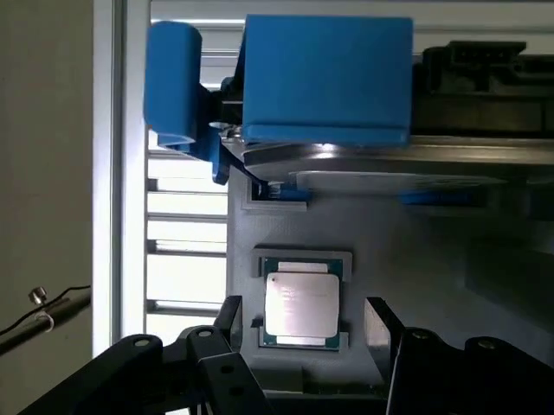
depth of the point at [254, 204] = 0.168 meters
distance from camera to the point at [107, 86] = 0.214 meters
the point at [209, 311] depth from viewpoint = 0.221 meters
estimated depth of the point at [245, 267] = 0.209 meters
